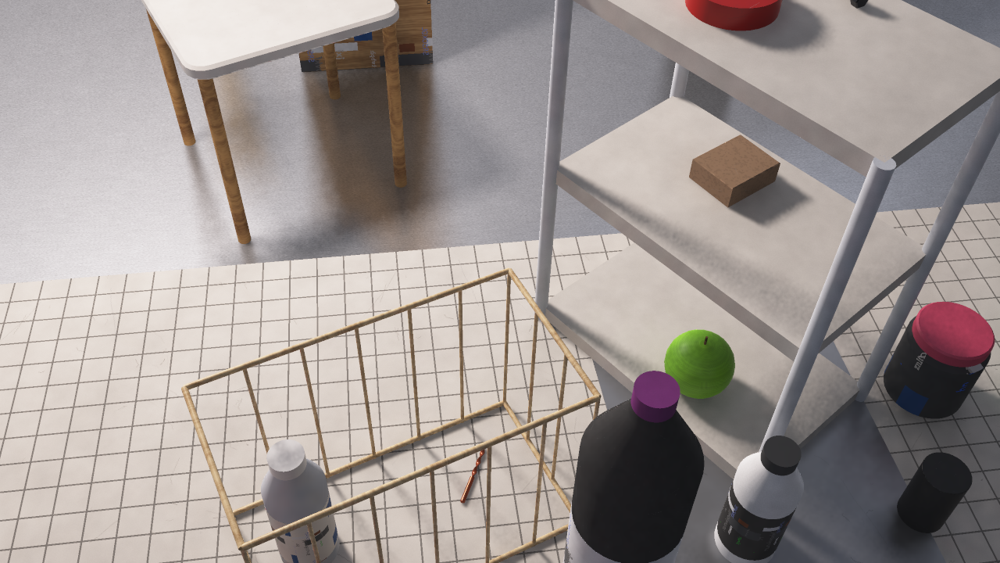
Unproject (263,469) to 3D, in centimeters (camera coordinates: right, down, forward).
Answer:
(-22.8, 18.2, 94.1)

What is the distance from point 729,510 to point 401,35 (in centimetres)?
191.1

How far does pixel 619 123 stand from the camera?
7.985ft

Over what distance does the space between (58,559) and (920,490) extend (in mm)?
777

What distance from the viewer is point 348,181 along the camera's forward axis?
2.267 meters

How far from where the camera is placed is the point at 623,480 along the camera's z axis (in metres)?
0.654

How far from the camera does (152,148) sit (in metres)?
2.334

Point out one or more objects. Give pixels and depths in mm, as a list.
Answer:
- box (733, 170): 884 mm
- jar (939, 360): 933 mm

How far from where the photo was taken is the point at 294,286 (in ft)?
3.616

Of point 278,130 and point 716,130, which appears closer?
point 716,130

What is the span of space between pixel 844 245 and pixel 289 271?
2.142ft

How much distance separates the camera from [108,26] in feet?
8.787

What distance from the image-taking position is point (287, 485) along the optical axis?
2.560 feet

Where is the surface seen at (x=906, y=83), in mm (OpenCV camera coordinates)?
(286, -139, 685)

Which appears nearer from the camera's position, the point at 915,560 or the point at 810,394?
the point at 915,560

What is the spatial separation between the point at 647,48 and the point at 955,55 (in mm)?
2006

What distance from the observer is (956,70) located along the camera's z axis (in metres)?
0.696

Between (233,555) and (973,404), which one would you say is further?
(973,404)
